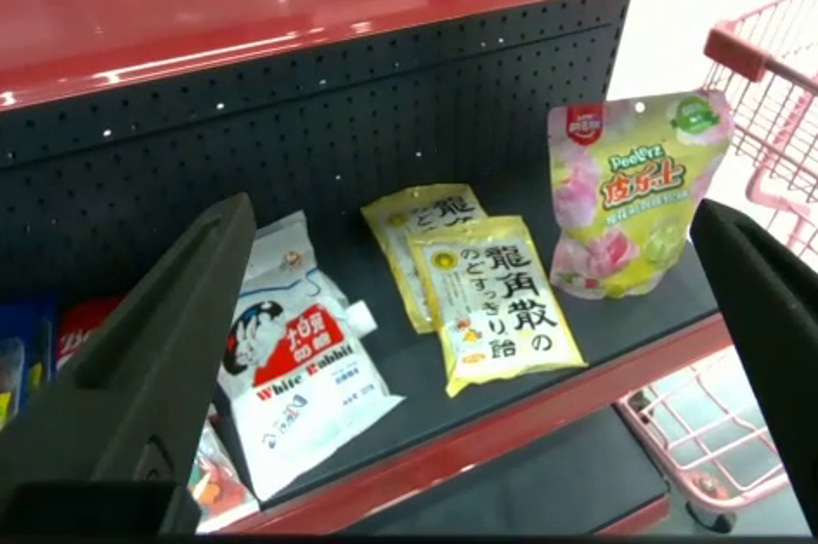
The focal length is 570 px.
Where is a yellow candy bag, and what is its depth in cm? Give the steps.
Position in the image: (506, 336)
Edges: (433, 317), (547, 287)
Span in pixels = sqrt((547 - 433)**2 + (317 - 287)**2) = 118 px
Real span ~ 12.0 cm
Distance from the camera = focal length * real span / span in pixels = 570 * 12.0 / 118 = 58.0 cm
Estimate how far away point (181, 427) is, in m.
0.091
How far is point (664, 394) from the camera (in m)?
0.971
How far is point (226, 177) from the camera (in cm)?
57.8
